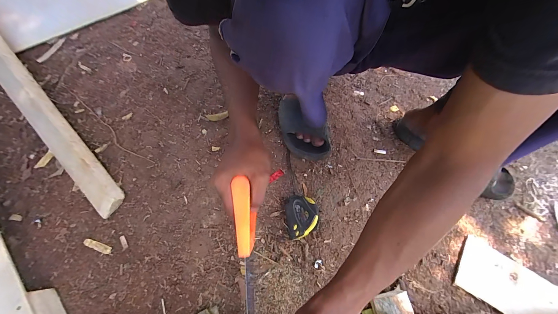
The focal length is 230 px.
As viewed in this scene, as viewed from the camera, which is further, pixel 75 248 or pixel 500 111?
pixel 75 248

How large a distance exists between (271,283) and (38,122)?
0.61 metres

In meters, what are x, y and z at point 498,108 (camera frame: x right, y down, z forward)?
(0.174, -0.039, 0.186)

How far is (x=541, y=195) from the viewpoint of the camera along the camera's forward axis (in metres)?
0.54

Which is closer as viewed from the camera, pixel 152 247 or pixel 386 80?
pixel 152 247

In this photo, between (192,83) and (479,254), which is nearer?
(479,254)

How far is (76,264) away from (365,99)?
2.385 ft

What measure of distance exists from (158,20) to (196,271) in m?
0.74

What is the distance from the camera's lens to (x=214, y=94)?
1.999 ft

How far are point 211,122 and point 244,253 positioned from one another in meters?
0.37

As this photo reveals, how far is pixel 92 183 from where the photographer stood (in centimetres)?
46.7

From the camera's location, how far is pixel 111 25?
72.6 cm

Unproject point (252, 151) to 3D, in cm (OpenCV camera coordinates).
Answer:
(-3.7, -0.7, 32.4)

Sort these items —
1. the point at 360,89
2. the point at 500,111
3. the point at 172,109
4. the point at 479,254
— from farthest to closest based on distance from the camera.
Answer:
the point at 360,89 → the point at 172,109 → the point at 479,254 → the point at 500,111

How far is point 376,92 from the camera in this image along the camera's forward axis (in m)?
0.64

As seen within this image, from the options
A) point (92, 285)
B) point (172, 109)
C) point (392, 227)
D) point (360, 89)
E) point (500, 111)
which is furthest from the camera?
point (360, 89)

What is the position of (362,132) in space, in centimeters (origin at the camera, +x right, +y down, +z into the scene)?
(20.7, -6.1, 58.6)

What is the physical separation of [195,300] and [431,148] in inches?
17.22

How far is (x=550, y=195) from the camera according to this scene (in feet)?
1.76

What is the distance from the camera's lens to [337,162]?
0.54 m

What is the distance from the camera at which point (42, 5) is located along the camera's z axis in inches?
29.56

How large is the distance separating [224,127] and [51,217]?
385 millimetres

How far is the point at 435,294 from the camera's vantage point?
0.44 meters
